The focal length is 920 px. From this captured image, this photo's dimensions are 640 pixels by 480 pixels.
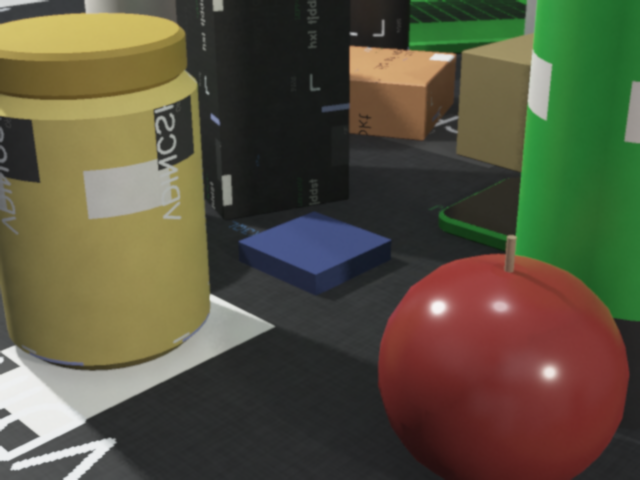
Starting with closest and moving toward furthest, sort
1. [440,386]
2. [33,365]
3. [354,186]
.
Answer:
[440,386] → [33,365] → [354,186]

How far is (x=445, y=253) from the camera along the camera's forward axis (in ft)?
1.394

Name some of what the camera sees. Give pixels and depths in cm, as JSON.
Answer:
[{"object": "jar", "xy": [100, 190], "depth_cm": 30.1}]

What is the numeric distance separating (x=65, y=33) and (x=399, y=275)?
0.174 metres

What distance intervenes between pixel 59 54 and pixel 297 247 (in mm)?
154

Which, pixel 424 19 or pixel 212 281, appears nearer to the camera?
pixel 212 281

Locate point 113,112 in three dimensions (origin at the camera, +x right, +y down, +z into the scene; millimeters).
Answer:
(-66, -41, 294)

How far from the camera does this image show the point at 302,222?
43.4cm

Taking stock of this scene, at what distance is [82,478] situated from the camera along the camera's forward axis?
0.916ft

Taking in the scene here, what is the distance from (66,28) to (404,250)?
0.604 ft

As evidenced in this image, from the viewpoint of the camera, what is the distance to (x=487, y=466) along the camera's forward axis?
0.244m

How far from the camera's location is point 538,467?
0.799ft

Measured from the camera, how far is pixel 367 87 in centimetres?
57.5

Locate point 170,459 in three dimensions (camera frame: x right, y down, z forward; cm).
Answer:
(-4.7, 6.8, 28.7)

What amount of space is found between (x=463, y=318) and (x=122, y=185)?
12.4 centimetres

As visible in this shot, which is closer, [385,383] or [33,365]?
[385,383]

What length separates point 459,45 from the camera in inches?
31.17

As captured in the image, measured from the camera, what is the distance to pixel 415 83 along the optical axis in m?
0.566
